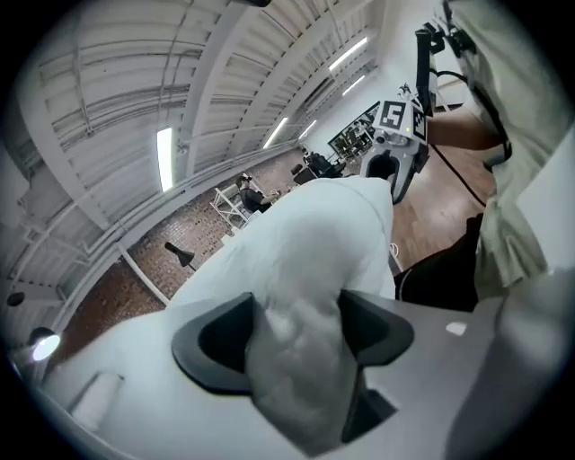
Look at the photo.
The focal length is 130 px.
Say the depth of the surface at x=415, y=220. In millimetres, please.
Depth: 1232 millimetres.
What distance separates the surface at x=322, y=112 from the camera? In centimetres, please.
Depth: 445.2 centimetres.
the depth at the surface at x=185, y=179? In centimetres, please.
Its depth is about 234.7 centimetres.
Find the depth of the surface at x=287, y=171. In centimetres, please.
That's 546.1 centimetres.
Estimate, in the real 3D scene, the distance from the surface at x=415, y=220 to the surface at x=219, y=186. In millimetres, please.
About 4152 millimetres, straight-line.
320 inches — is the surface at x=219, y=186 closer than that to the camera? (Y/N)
Y.
